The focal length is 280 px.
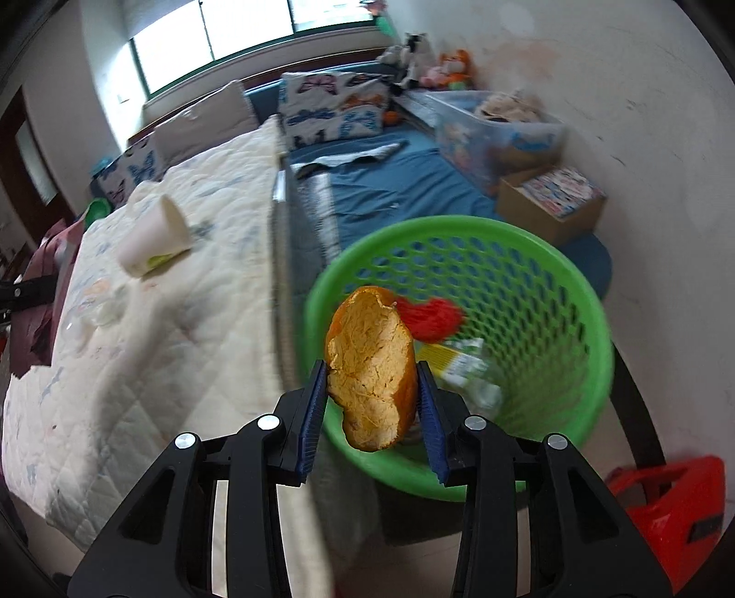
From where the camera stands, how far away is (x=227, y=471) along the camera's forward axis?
6.2cm

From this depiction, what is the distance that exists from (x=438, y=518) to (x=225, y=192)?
1.806 ft

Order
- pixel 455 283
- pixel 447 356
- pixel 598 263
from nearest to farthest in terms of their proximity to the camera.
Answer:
pixel 447 356, pixel 455 283, pixel 598 263

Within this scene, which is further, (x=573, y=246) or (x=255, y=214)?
(x=573, y=246)

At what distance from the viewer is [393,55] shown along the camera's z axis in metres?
1.151

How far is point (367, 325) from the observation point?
4.77 inches

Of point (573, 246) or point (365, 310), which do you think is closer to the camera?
point (365, 310)

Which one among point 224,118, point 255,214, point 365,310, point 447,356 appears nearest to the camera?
point 365,310

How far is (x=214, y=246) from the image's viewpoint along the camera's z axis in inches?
10.52

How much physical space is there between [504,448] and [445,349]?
27.3 cm

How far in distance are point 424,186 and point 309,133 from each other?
2.574 feet

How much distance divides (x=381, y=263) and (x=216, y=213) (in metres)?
0.222

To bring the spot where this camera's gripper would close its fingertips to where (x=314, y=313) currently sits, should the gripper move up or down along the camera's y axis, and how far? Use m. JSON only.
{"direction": "up", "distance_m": 0.022}

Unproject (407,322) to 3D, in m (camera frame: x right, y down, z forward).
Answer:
(0.046, 0.031, 0.341)

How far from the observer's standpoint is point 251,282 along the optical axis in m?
0.225

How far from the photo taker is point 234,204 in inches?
12.54

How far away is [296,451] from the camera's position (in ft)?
0.230

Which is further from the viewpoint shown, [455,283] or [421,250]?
[455,283]

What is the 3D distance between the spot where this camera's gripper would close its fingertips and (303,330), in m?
0.109

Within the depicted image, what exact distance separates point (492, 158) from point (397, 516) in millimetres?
842

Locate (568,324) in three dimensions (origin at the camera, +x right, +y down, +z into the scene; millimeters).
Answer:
(201, 28, 233)

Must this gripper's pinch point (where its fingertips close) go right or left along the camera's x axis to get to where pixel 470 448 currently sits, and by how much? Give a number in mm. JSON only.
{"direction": "right", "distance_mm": 29}

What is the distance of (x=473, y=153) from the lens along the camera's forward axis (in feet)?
2.405

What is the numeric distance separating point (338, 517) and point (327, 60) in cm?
210.5

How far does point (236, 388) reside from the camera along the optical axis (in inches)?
6.55

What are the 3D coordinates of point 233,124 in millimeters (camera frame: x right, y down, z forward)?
(-726, -920, 1185)

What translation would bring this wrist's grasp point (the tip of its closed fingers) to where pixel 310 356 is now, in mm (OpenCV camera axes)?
(-46, 9, 79)
